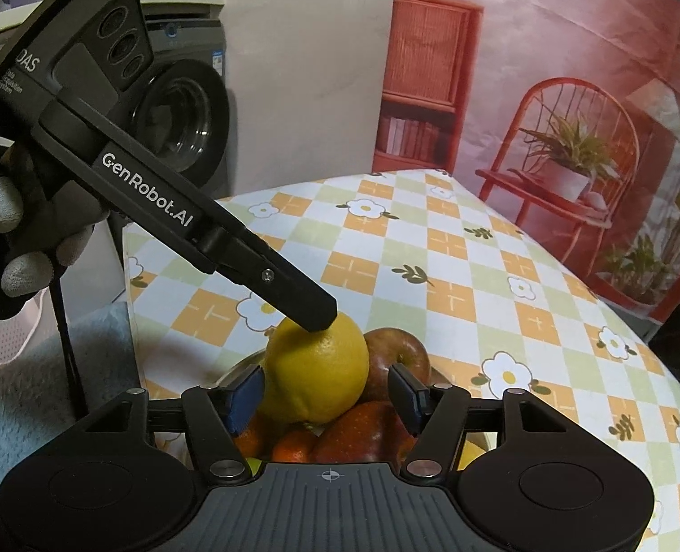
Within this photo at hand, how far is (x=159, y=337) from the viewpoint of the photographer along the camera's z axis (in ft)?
0.834

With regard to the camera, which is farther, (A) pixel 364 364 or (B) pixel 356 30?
(B) pixel 356 30

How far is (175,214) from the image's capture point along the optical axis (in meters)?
0.081

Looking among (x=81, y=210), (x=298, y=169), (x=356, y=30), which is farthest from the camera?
(x=298, y=169)

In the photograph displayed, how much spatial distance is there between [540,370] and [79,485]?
1.120 feet

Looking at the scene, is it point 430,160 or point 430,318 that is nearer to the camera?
point 430,318

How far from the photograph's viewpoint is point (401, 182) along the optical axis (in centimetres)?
55.3

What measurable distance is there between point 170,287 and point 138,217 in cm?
25.4

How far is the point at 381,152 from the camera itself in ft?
2.704

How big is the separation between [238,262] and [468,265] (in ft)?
1.121

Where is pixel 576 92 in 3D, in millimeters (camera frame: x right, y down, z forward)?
(575, -452, 568)

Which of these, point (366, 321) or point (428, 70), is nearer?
point (366, 321)

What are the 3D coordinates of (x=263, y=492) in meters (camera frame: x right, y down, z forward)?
(-0.013, 0.037, 0.048)

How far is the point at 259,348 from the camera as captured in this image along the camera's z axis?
262 millimetres

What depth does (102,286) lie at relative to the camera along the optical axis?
2.773 ft

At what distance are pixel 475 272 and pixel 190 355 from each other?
12.53 inches

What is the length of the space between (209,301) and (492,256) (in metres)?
0.348

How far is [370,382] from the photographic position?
0.184m

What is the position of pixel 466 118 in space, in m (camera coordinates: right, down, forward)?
(0.309, -0.384, 0.711)

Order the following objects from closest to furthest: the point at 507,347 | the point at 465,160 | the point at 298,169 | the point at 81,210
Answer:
1. the point at 81,210
2. the point at 507,347
3. the point at 465,160
4. the point at 298,169

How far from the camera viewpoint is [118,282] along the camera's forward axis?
2.947 ft

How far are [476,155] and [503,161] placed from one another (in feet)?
0.239

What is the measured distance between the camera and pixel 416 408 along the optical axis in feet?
0.314
